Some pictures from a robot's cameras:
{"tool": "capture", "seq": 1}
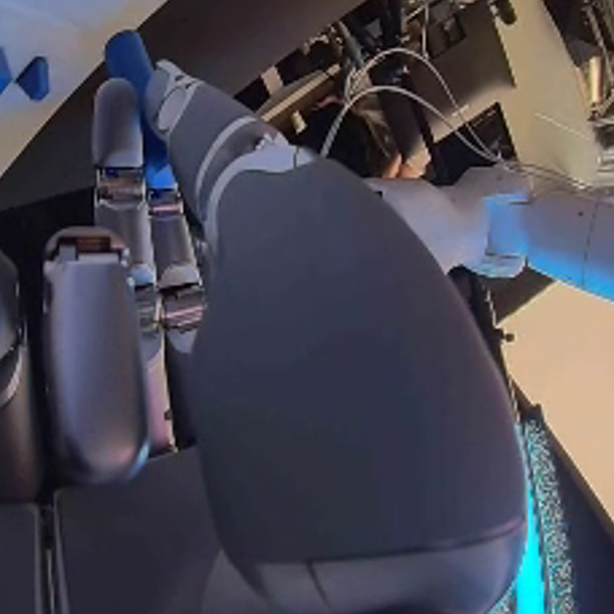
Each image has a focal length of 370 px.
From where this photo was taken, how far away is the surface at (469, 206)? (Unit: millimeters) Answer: 422 millimetres.
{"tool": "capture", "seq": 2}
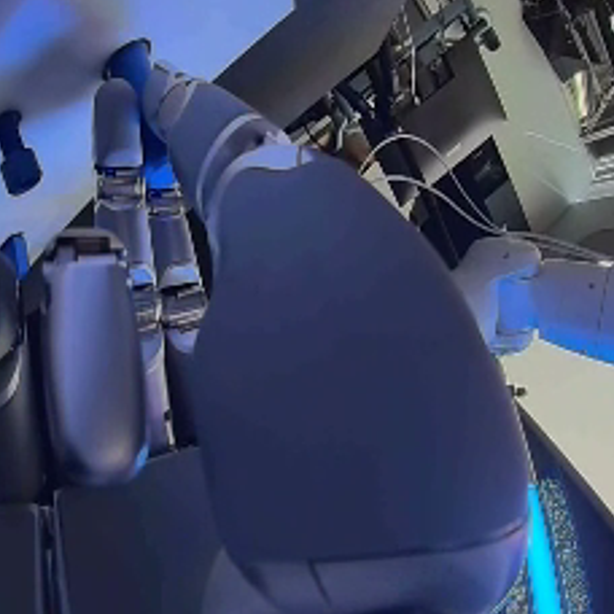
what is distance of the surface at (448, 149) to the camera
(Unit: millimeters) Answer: 1414 millimetres.
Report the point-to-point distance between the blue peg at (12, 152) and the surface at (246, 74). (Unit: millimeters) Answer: 194 millimetres.
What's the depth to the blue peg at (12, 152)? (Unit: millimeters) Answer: 84 millimetres.
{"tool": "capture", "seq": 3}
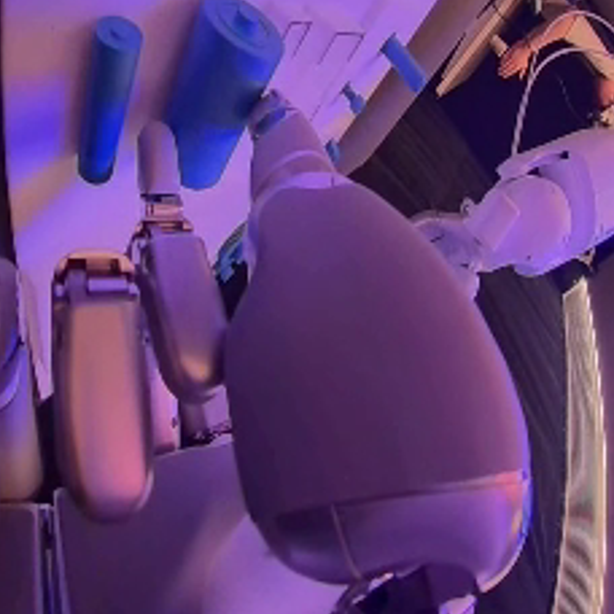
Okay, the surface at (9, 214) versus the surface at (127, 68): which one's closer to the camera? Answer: The surface at (127, 68).
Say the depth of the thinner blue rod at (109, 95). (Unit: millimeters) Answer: 84 millimetres.
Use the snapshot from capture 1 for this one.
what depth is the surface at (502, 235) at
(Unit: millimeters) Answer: 441 millimetres.
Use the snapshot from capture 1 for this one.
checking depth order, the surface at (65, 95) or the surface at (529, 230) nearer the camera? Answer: The surface at (65, 95).
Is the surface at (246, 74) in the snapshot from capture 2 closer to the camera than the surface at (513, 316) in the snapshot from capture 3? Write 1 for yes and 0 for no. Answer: 1
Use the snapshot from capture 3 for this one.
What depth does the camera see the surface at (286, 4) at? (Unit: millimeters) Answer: 136 millimetres.
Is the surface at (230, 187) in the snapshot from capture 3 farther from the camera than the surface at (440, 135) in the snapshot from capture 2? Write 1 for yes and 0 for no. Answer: 0
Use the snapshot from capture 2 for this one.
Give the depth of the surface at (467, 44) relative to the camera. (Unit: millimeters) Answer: 1268 millimetres.
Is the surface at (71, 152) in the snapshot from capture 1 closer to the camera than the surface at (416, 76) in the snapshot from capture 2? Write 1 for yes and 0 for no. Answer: 1
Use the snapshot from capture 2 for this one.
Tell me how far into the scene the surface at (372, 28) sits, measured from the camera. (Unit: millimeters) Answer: 407 millimetres.
